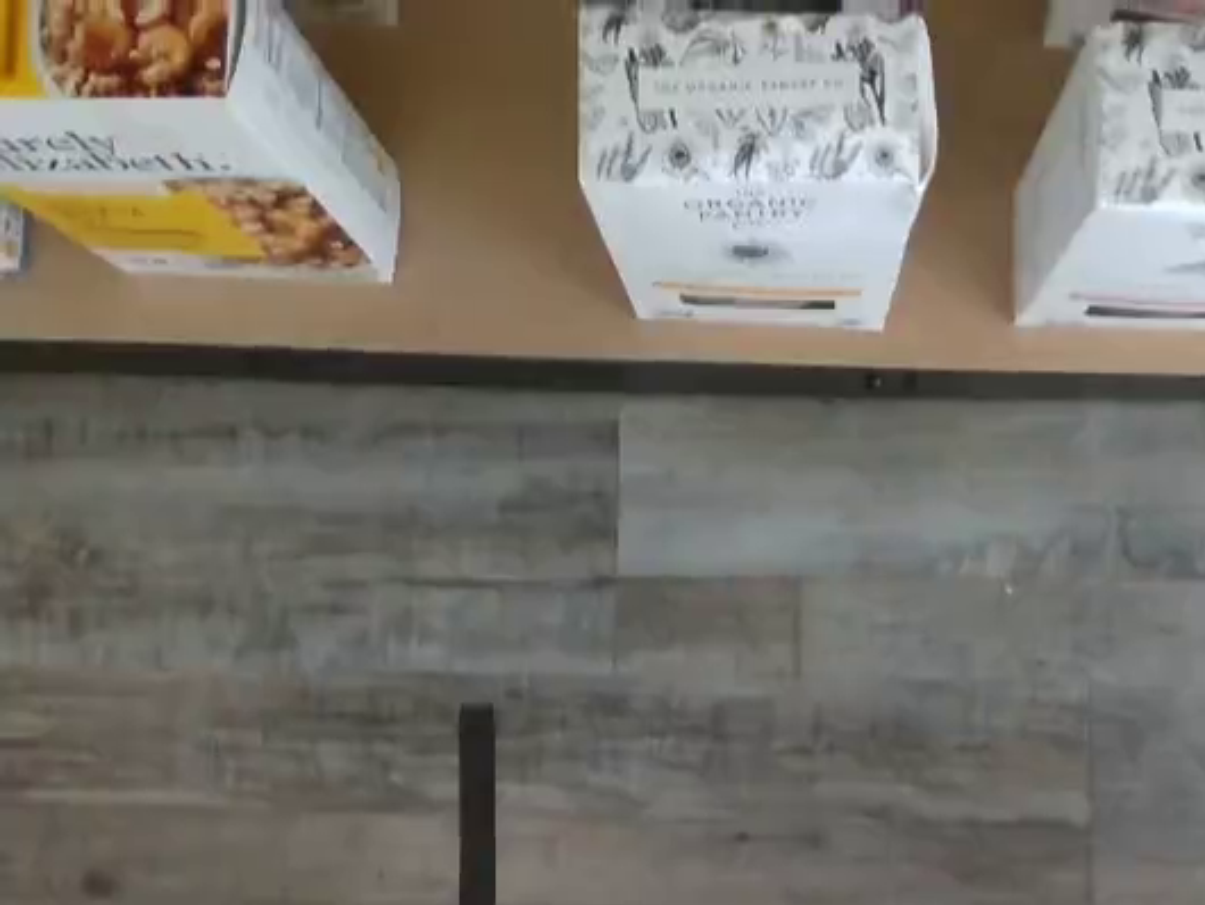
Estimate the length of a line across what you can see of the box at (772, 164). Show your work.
Physical span ≈ 12.3 cm
Opposite edges: (580, 164), (933, 164)
Span in the image = 933 − 580 = 353 px
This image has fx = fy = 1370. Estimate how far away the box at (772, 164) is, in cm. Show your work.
Distance = focal length × physical span ÷ span in the image = 1370 × 12.3 ÷ 353 = 47.7 cm
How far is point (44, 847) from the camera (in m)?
0.719
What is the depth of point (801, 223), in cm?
51.6
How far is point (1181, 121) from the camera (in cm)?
47.5
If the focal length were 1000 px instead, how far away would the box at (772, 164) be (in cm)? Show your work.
Distance = focal length × physical span ÷ span in the image = 1000 × 12.3 ÷ 353 = 34.8 cm
